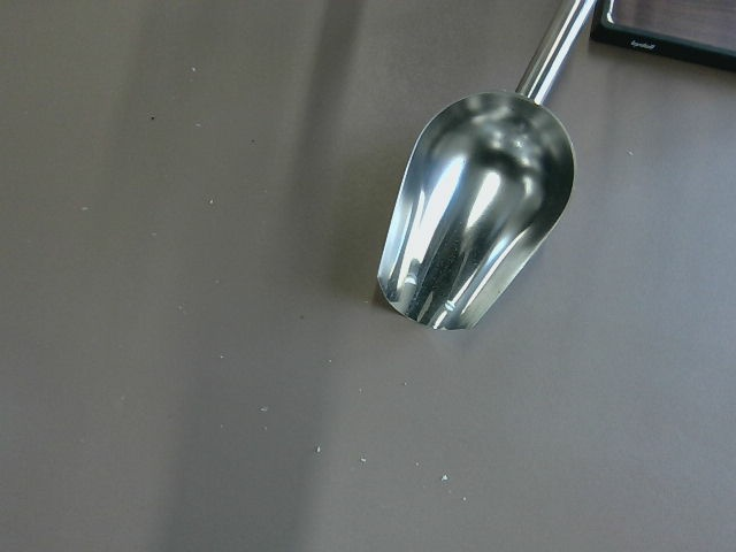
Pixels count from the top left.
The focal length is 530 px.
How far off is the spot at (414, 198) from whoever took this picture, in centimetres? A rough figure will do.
about 33 centimetres
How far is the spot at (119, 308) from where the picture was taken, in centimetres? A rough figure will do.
about 35 centimetres
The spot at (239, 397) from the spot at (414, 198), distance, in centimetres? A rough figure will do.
about 17 centimetres
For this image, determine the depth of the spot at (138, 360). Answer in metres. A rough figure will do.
about 0.35 metres
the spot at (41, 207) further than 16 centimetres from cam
yes
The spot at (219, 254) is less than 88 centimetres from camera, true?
yes
